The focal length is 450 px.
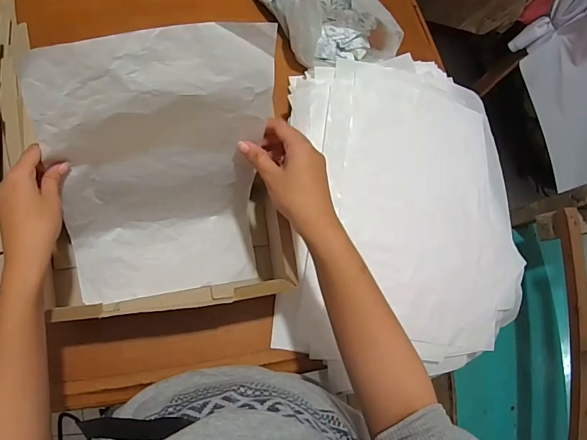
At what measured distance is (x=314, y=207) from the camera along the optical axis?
0.40 m

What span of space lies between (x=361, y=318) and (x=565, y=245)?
0.45 metres

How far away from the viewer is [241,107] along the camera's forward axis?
388 mm

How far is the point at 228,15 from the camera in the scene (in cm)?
60.2

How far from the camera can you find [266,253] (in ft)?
1.79

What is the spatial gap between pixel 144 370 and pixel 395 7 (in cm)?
67.5

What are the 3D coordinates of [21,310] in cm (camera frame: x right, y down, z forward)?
(-20.9, 6.7, 29.2)

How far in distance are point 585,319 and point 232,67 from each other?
2.103 ft

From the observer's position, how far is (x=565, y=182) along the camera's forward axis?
800 millimetres

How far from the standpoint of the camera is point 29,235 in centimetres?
30.4

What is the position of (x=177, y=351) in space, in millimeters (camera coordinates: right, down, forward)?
(-137, 158, 504)

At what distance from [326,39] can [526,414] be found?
795mm

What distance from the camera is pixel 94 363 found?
1.546 feet

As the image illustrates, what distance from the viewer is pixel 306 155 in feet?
1.35

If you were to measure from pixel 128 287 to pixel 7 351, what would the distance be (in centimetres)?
20.2

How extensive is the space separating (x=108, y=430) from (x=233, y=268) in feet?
0.80

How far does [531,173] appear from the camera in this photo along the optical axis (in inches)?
62.93

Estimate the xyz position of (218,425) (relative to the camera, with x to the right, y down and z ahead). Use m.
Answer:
(-0.055, 0.161, 0.318)
